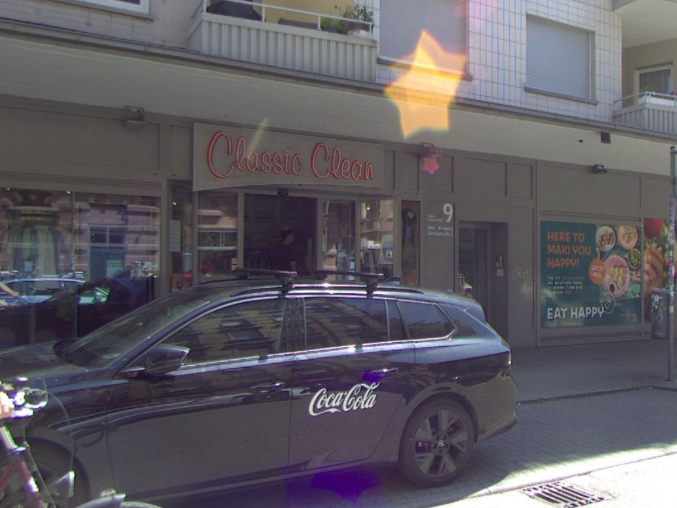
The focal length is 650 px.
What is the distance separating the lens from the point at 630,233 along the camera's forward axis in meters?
12.9

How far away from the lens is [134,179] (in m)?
8.86

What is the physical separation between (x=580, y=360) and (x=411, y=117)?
4432mm

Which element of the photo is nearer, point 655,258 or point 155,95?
point 155,95

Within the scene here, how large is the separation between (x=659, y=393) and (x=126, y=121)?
25.1ft

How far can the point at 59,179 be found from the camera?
8484 millimetres

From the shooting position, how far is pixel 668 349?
1101 centimetres

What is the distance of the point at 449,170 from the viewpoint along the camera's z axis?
11006 mm

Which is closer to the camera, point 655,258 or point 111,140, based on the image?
point 111,140

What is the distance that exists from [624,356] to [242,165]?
21.9ft

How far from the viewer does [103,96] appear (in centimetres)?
843

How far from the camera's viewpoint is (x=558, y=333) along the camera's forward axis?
1199 cm

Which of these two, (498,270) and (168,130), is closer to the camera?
(168,130)

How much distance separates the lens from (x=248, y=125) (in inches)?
370

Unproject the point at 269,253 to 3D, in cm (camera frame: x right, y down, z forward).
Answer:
(-162, -2, 1584)

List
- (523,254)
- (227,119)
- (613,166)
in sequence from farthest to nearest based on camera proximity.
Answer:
(613,166), (523,254), (227,119)

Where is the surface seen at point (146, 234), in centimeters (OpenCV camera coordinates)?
(-261, -25, 921)

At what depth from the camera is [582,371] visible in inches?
347

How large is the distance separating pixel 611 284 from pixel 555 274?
151 centimetres

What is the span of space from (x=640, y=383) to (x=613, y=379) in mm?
341

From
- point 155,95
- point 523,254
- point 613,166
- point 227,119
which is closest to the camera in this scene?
point 155,95

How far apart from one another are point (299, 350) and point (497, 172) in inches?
314

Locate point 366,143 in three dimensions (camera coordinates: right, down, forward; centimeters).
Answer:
(47, -169, 1028)
